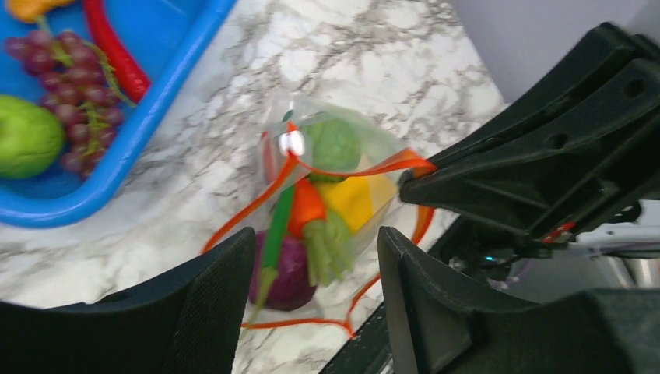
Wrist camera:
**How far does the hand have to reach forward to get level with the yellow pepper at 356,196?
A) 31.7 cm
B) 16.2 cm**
B

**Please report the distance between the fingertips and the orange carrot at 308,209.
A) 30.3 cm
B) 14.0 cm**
B

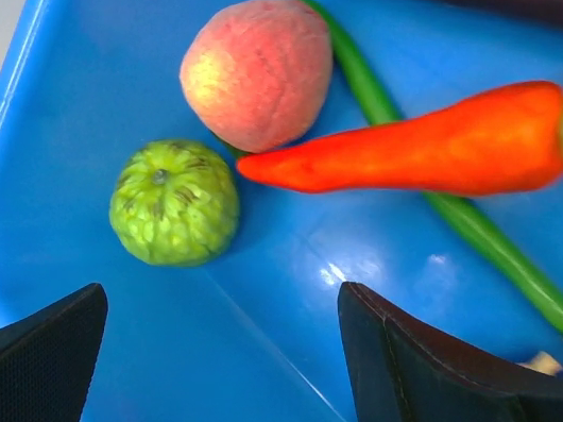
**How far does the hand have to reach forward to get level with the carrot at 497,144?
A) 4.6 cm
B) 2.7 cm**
A

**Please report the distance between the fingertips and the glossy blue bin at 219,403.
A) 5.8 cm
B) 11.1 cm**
B

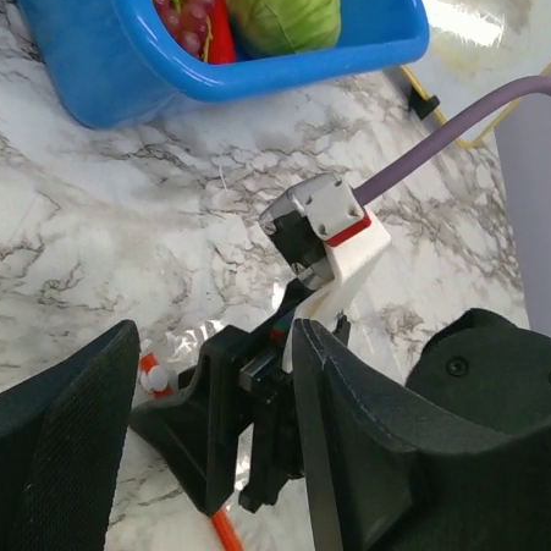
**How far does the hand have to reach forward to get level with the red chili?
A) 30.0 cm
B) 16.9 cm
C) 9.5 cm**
A

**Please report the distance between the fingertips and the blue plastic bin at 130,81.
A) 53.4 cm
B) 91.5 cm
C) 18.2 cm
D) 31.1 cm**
C

